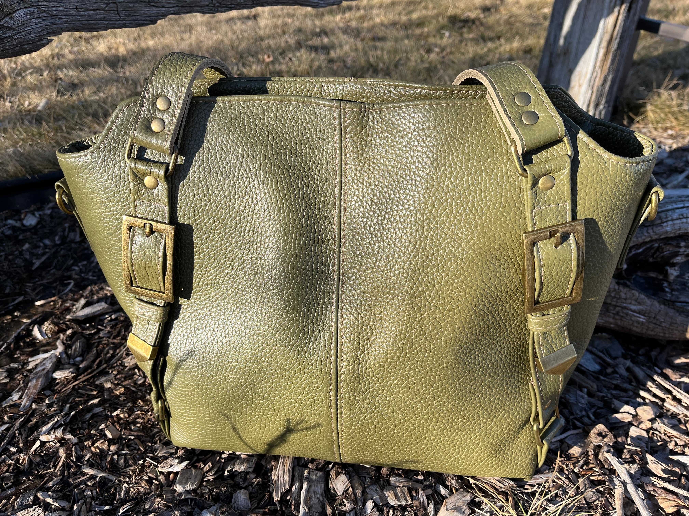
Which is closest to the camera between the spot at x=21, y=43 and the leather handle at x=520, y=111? The leather handle at x=520, y=111, it seems.
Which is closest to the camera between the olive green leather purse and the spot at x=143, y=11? The olive green leather purse, it seems.
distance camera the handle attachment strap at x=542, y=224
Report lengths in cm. Maybe 38.0 cm.
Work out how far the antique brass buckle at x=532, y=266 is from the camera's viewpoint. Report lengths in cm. Depth: 38.4 cm.
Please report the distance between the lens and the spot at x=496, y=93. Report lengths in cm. The camera is 37.7 cm from the spot at x=496, y=93.
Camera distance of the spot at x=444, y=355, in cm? Maybe 40.8 cm.
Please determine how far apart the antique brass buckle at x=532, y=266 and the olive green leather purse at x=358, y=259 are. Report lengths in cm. I get 10.9 cm.
